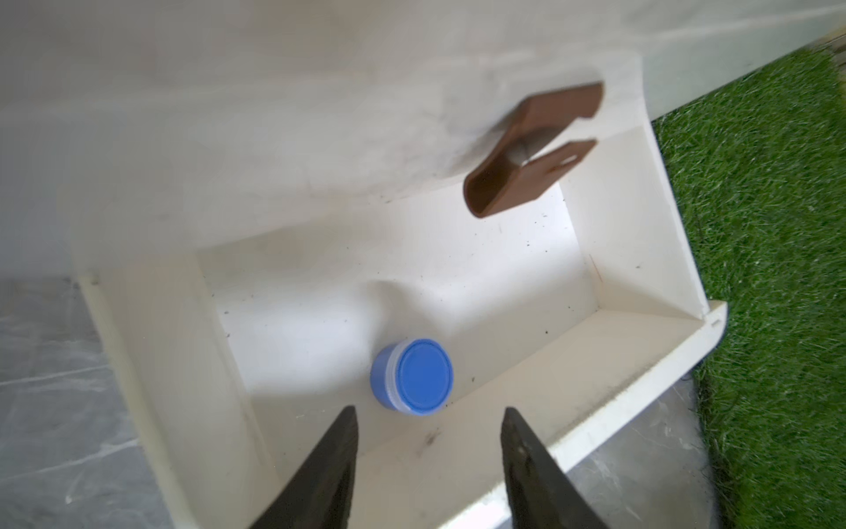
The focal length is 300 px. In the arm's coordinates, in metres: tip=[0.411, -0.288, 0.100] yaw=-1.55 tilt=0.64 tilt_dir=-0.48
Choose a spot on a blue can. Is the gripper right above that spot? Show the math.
Blue can: pixel (412, 366)
Going straight down, the gripper lands at: (390, 376)
Error right in the picture ≈ 0.010 m
Error up in the picture ≈ 0.005 m
Picture right, in the arm's axes = (cos(yaw), sin(yaw)) = (cos(-1.55), sin(-1.55)) = (0.021, -1.000)
Picture up, in the arm's axes = (-sin(yaw), cos(yaw)) = (1.000, 0.021)
Move = error right × picture right + error up × picture up = 0.010 × (0.021, -1.000) + 0.005 × (1.000, 0.021) = (0.005, -0.010) m
New position = tip + move = (0.411, -0.288) + (0.005, -0.010) = (0.416, -0.298) m
Distance to move = √(0.005² + (-0.010)²) = 0.011 m
Lined up (within 0.02 m)? 0.011 < 0.02, so yes
